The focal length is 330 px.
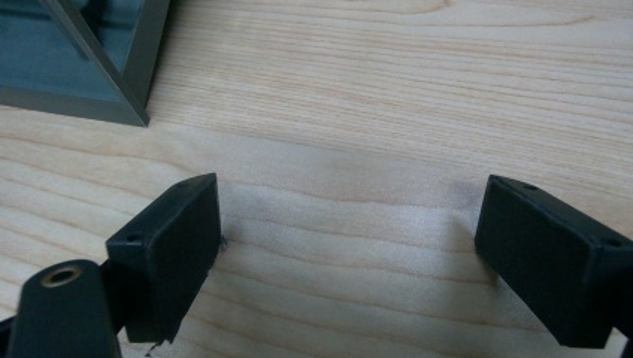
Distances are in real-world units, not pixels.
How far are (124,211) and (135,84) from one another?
0.045 m

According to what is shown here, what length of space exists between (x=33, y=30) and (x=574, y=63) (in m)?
0.214

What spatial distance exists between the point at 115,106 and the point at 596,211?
16.6 centimetres

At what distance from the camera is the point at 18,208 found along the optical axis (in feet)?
0.351

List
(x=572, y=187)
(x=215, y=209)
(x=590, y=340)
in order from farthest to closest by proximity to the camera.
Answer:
(x=572, y=187)
(x=215, y=209)
(x=590, y=340)

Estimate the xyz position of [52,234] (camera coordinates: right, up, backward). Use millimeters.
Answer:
(-84, -18, -103)

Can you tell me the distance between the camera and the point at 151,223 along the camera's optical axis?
0.208 ft

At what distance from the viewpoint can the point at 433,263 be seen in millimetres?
98

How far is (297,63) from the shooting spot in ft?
0.448

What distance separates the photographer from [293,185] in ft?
0.361

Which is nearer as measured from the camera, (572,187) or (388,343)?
(388,343)

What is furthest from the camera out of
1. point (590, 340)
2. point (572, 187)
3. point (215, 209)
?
point (572, 187)

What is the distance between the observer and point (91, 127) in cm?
12.2

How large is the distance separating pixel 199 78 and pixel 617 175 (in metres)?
0.159

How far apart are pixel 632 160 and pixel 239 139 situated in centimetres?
14.0

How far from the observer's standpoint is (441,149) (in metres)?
0.116

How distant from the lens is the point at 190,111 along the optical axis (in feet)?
0.410

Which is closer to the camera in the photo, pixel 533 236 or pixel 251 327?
pixel 533 236

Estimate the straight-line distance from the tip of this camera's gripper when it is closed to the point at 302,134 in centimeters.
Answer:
2.7

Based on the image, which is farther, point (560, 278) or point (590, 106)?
point (590, 106)

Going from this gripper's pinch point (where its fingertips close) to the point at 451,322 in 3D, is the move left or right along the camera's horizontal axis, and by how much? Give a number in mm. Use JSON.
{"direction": "right", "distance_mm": 29}

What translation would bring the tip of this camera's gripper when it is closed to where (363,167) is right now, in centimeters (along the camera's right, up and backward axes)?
(0.8, 1.0, -0.1)

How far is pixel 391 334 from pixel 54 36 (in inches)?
6.03

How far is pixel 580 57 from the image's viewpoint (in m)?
0.137

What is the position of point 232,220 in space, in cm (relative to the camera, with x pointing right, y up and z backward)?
(-2.7, -1.3, -10.5)

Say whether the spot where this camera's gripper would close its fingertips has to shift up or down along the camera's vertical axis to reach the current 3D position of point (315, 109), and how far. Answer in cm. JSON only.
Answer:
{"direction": "up", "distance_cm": 3.3}

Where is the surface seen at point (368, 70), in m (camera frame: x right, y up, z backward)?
(0.022, 0.045, -0.134)
